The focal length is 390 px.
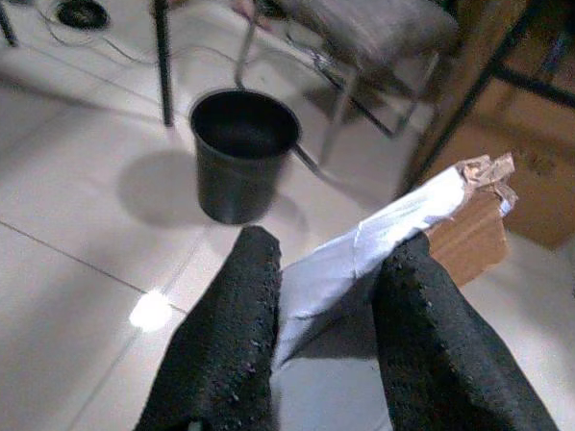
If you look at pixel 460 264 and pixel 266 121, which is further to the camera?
pixel 266 121

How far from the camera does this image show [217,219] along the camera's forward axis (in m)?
0.942

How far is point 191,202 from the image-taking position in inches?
38.03

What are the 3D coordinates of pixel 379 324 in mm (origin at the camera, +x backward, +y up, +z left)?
(-77, -22, -18)

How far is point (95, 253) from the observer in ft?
2.793

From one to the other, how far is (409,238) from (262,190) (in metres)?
0.791

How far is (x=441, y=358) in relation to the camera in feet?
0.196

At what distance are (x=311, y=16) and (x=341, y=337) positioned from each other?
938 mm

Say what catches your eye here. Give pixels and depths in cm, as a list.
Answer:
- flat white package (371, 245): 8.0 cm

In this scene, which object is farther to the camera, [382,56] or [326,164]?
[326,164]

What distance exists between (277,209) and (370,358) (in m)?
0.922

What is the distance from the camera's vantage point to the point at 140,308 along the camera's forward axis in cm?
80.3

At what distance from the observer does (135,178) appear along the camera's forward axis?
3.200ft

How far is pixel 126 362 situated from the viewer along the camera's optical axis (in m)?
0.740

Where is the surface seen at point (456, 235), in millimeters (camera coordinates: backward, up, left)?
(-105, -5, -46)

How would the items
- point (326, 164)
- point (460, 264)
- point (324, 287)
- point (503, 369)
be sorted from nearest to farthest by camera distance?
1. point (503, 369)
2. point (324, 287)
3. point (460, 264)
4. point (326, 164)

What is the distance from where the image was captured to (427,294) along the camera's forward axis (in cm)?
6.7

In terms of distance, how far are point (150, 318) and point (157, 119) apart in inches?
23.04
